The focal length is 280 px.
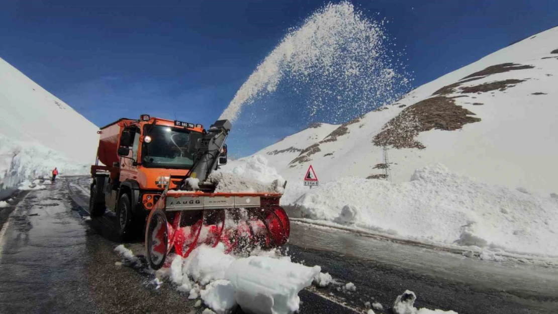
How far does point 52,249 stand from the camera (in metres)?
5.77

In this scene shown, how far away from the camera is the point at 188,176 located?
6211 millimetres

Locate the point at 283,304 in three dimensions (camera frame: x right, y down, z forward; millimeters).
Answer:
(45, 1562, 2924)

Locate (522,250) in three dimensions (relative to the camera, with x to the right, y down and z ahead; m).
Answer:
(6.19, 2.40, 7.03)

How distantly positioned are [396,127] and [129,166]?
39.6m

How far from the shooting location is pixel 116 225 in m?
8.27

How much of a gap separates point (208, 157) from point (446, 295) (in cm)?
517

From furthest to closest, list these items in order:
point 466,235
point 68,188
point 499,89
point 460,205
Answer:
point 499,89 → point 68,188 → point 460,205 → point 466,235

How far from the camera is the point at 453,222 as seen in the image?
28.7ft

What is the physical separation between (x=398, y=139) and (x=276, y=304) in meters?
35.9

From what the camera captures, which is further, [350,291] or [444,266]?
[444,266]

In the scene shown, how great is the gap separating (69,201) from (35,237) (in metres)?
8.15

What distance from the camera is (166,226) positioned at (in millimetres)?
4391

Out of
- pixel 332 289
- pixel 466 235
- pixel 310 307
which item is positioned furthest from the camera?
pixel 466 235

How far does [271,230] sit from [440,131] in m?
33.9

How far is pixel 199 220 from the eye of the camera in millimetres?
5020

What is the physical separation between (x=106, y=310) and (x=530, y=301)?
579cm

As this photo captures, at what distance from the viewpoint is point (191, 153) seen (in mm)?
7098

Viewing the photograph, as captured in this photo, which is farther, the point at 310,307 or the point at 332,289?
the point at 332,289

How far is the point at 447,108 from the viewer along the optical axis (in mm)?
39500

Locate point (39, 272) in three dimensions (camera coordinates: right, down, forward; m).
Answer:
(-3.90, 1.87, 4.49)

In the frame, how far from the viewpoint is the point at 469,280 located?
479 cm
